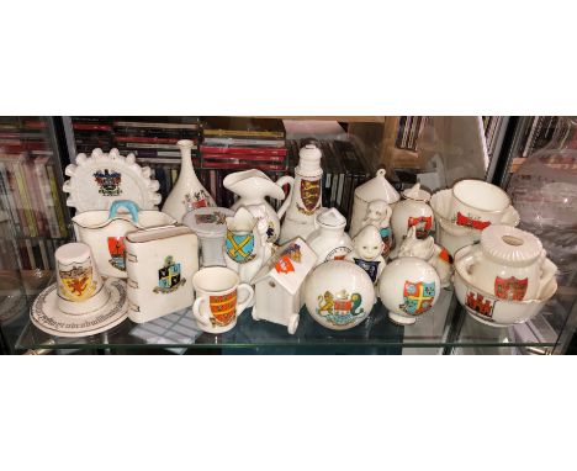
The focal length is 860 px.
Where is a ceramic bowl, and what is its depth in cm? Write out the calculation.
Pixel: (498, 306)
Opposite edges: (456, 296), (541, 308)
Apparent span = sqrt((541 - 456)^2 + (308 - 296)^2) = 86 px
True span: about 6.2 cm
Depth = focal length * true span / apparent span = 860 * 6.2 / 86 = 62.0 cm
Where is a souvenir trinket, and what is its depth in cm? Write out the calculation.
Pixel: (160, 270)
Opposite edges: (147, 321), (171, 226)
Apparent span = sqrt((171 - 147)^2 + (321 - 226)^2) = 98 px
True span: about 7.1 cm
Depth = focal length * true span / apparent span = 860 * 7.1 / 98 = 62.3 cm
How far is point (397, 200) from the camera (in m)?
0.688
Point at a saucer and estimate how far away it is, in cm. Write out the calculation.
Pixel: (79, 322)
Opposite edges: (31, 318), (127, 307)
Apparent span = sqrt((127 - 31)^2 + (318 - 307)^2) = 97 px
True span: about 7.1 cm
Depth = focal length * true span / apparent span = 860 * 7.1 / 97 = 62.9 cm
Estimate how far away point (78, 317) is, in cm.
62.8
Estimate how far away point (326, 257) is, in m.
0.639
